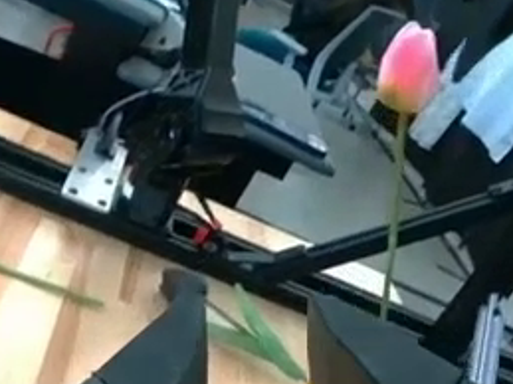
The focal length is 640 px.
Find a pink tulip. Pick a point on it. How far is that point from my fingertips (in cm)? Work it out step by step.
Where the fingertips would meet: at (261, 322), depth: about 11.0 cm
Pink tulip: at (409, 62), depth: about 35.2 cm
Ahead = object depth - fingertip depth = 35.2 - 11.0 = 24.2 cm
Right of the fingertips: about 10.4 cm
Down from the fingertips: about -10.0 cm
Total distance = sqrt(ahead^2 + right^2 + down^2) = sqrt(24.2^2 + 10.4^2 + (-10.0)^2) = 28.2 cm
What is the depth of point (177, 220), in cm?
67.5
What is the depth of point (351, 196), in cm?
386.5
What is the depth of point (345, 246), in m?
0.642
